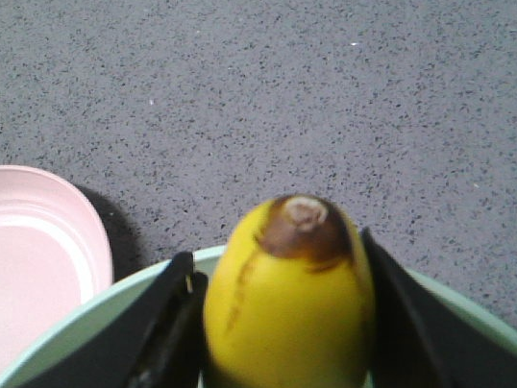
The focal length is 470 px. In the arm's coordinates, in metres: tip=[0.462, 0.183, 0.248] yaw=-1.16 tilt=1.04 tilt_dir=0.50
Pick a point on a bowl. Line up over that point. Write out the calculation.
Bowl: pixel (74, 330)
Spot straight below the gripper: (283, 285)
Offset right in the picture: about -0.071 m
Offset up in the picture: about 0.004 m
Picture right, in the arm's axes = (cos(yaw), sin(yaw)) = (cos(-1.16), sin(-1.16)) = (0.399, -0.917)
Picture up, in the arm's axes = (-sin(yaw), cos(yaw)) = (0.917, 0.399)
Move = offset right * picture right + offset up * picture up = -0.071 * (0.399, -0.917) + 0.004 * (0.917, 0.399) = (-0.025, 0.067) m
Target = tip + move = (0.462, 0.183) + (-0.025, 0.067) = (0.437, 0.250) m
Length of the move = sqrt((-0.025)^2 + 0.067^2) = 0.072 m
Already lined up (within 0.02 m)? 0.072 >= 0.02, so no
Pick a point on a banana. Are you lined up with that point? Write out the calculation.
Banana: pixel (289, 308)
Spot straight below the gripper: (283, 285)
Offset right in the picture: about 0.006 m
Offset up in the picture: about -0.014 m
Picture right, in the arm's axes = (cos(yaw), sin(yaw)) = (cos(-1.16), sin(-1.16)) = (0.399, -0.917)
Picture up, in the arm's axes = (-sin(yaw), cos(yaw)) = (0.917, 0.399)
Move = offset right * picture right + offset up * picture up = 0.006 * (0.399, -0.917) + (-0.014) * (0.917, 0.399) = (-0.010, -0.011) m
Target = tip + move = (0.462, 0.183) + (-0.010, -0.011) = (0.452, 0.172) m
Length of the move = sqrt((-0.010)^2 + (-0.011)^2) = 0.015 m
Lined up (within 0.02 m)? 0.015 < 0.02, so yes
